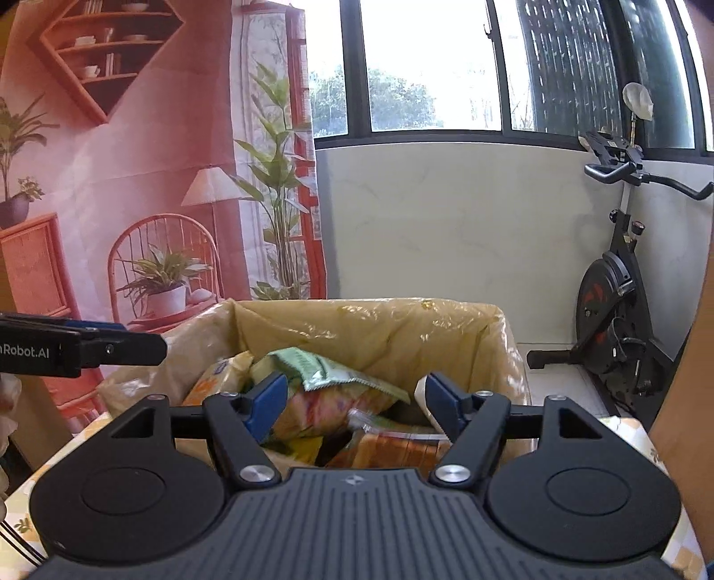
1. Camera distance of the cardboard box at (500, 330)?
About 247 millimetres from the camera.
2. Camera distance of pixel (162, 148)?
About 856 millimetres from the camera.
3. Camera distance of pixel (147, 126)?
About 794 millimetres from the camera.
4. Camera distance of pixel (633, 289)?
About 849 millimetres from the camera.
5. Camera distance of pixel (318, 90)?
About 1540 millimetres from the camera.
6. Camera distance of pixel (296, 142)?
About 1242 millimetres from the camera.
